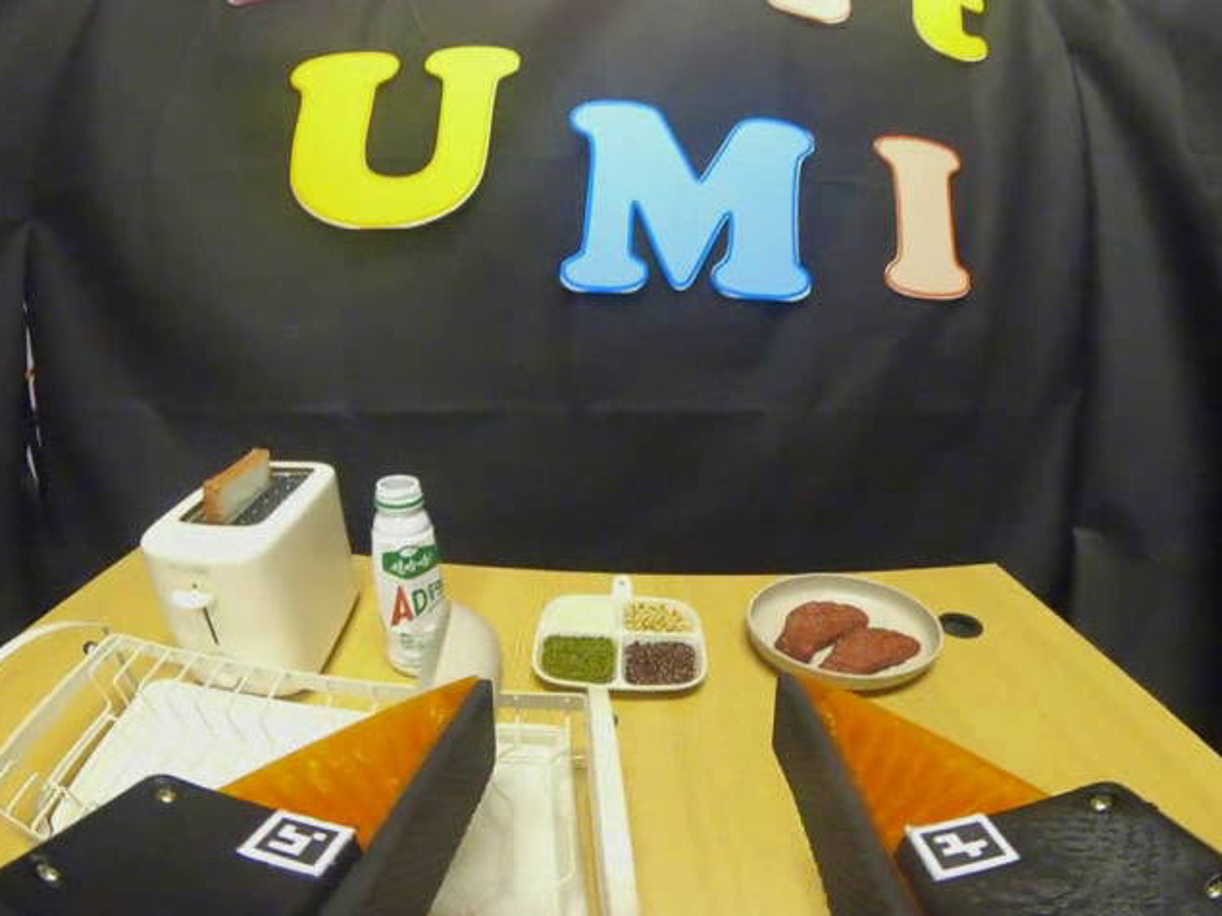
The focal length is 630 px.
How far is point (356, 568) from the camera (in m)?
0.635
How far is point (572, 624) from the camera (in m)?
0.566
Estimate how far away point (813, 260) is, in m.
0.792
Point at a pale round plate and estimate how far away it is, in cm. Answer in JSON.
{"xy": [880, 601], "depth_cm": 61.6}
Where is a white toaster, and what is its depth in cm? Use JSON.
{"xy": [256, 582], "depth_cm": 38.1}
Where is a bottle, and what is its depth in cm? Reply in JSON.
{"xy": [410, 591], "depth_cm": 43.7}
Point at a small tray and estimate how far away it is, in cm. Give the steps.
Position in the image: (582, 614)
Opposite edges: (535, 634), (703, 634)
Size in the image = 703 - 535 = 168 px
Actual size: about 15.4 cm
Distance = focal length * actual size / size in the image = 630 * 15.4 / 168 = 57.8 cm
